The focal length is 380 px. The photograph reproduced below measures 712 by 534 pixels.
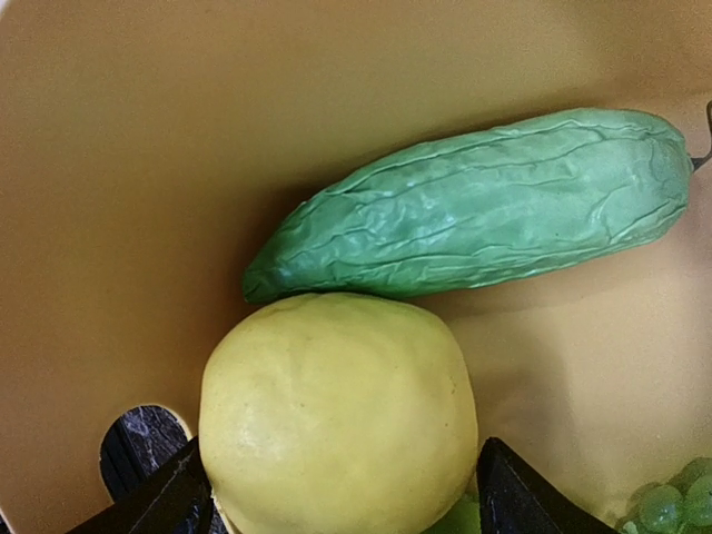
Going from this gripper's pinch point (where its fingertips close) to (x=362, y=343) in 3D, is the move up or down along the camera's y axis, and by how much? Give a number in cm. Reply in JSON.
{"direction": "up", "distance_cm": 3.6}

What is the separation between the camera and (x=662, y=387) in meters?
0.100

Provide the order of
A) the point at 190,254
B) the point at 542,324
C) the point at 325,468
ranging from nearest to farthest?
the point at 325,468 < the point at 190,254 < the point at 542,324

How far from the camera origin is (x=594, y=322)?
4.26 inches

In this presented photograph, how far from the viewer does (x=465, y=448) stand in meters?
0.077

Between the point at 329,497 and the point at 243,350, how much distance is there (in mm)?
36

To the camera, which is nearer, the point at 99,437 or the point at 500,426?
the point at 99,437

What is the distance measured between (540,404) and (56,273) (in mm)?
147

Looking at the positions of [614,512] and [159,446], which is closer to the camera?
[614,512]

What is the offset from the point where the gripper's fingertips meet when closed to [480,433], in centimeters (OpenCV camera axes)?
(5.0, 1.0, 3.3)

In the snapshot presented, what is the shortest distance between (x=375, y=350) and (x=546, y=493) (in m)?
0.049

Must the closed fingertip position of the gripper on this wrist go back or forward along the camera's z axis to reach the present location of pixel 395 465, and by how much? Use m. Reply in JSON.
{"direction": "back", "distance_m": 0.025}

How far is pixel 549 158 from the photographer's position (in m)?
0.075

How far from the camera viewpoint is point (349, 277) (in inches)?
3.87

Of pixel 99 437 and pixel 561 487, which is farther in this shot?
pixel 561 487

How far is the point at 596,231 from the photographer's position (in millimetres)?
73

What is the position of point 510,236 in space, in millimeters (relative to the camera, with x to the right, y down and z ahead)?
(37, -7, 80)

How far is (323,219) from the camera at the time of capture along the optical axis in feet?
0.314

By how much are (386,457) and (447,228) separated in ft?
0.169

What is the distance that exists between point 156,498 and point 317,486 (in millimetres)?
34

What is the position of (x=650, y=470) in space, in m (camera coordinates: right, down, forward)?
(0.120, 0.080, 0.102)

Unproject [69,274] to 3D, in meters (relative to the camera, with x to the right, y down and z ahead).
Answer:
(-0.056, 0.001, 0.063)

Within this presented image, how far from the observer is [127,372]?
3.27 inches

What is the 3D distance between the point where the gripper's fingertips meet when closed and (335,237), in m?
0.059

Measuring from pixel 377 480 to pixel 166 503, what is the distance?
4.5 cm

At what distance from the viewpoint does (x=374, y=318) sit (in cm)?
8.4

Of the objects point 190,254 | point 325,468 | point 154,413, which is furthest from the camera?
point 154,413
